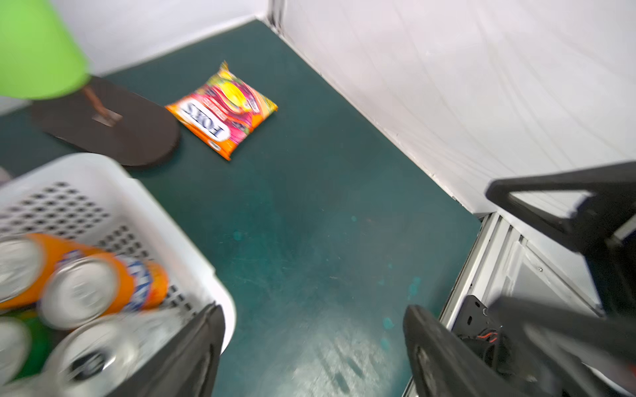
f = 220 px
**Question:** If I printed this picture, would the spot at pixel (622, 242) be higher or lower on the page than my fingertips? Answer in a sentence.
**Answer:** The spot at pixel (622, 242) is higher in the picture.

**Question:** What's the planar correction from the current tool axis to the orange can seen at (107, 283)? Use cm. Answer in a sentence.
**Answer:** Move the gripper 19.1 cm to the left and 7.5 cm down.

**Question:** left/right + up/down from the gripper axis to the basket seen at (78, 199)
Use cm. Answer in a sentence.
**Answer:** Aligning the claw with the basket seen at (78, 199) in gripper coordinates takes 27.8 cm to the left and 3.7 cm down.

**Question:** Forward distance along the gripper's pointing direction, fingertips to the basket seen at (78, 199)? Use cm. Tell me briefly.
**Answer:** Something like 16.7 cm.

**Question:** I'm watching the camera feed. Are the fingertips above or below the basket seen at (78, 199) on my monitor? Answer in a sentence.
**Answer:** In the photo, the fingertips are below the basket seen at (78, 199).

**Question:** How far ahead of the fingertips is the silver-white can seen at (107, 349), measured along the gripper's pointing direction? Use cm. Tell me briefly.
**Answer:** Roughly 3.9 cm ahead of the tips.

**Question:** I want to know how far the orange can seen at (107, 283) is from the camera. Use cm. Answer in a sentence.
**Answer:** The depth is 20.5 cm.

